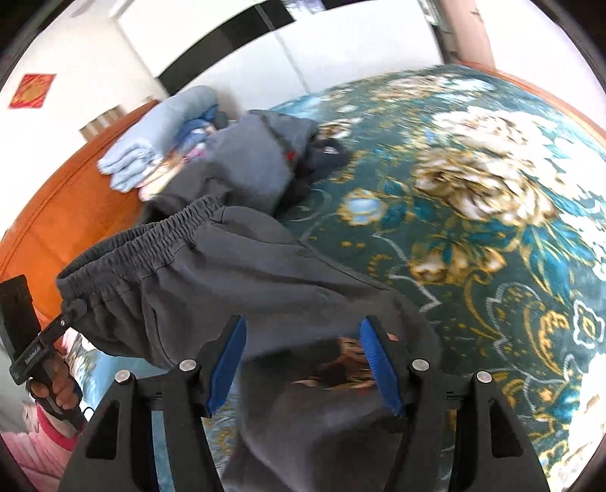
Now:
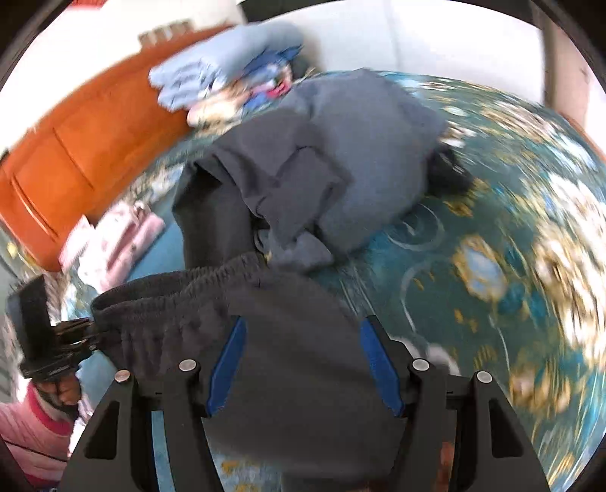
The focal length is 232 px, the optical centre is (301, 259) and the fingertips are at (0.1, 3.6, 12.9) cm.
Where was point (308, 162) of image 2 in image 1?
[213, 188]
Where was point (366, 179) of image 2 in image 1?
[251, 184]
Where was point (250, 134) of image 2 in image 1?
[179, 181]
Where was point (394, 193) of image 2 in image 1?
[272, 187]
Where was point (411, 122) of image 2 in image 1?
[279, 137]
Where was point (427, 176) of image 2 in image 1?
[298, 168]
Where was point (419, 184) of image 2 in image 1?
[287, 176]
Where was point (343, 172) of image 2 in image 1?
[235, 184]
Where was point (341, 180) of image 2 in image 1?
[233, 189]
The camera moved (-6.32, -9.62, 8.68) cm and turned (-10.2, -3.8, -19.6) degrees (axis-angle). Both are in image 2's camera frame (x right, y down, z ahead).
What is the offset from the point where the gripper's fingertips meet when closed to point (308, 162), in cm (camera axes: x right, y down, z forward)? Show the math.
In image 1: (213, 188)
Lens distortion: too large to triangulate
Depth by eye ≈ 20.2 cm
Right of the camera ≈ 0.6 cm
Down from the camera ≈ -9.0 cm
From the fingertips = (right, down, depth) − fingertips = (0.6, -9.0, 20.2) − (0.1, 3.6, 12.9) = (0.5, -12.6, 7.3) cm
Between the fingers? no
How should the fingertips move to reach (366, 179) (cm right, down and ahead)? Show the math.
In image 1: (251, 184)
Lens distortion: too large to triangulate
Depth by eye ≈ 20.4 cm
Right of the camera ≈ 6.1 cm
Down from the camera ≈ -7.6 cm
From the fingertips = (right, down, depth) − fingertips = (6.1, -7.6, 20.4) − (0.1, 3.6, 12.9) = (6.0, -11.2, 7.5) cm
Between the fingers? no
